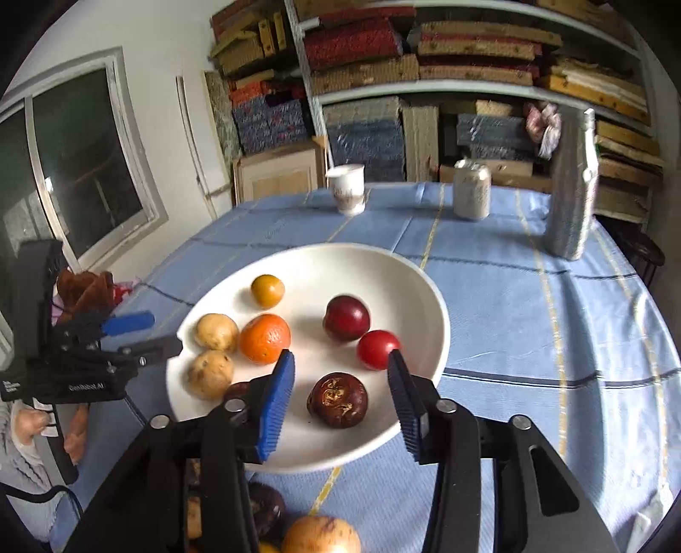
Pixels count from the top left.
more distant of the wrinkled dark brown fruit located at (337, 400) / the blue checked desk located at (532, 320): The blue checked desk
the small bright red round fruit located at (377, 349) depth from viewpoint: 18.6 cm
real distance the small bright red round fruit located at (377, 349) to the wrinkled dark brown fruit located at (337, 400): 4.8 cm
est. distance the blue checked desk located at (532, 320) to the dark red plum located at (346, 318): 18.4 cm
